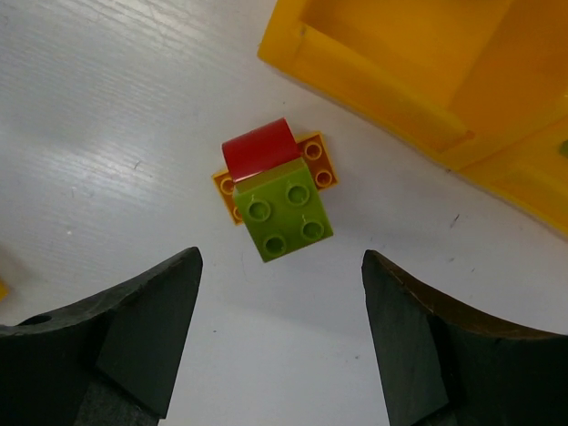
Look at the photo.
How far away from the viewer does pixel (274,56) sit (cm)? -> Roughly 15.5 cm from the viewpoint.
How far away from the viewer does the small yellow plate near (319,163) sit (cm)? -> Roughly 19.3 cm from the viewpoint.
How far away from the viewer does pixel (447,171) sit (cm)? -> Roughly 21.6 cm from the viewpoint.
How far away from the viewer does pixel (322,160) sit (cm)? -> Roughly 19.3 cm from the viewpoint.
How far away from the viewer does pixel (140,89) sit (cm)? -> Roughly 18.8 cm from the viewpoint.
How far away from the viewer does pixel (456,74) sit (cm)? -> Roughly 19.5 cm from the viewpoint.
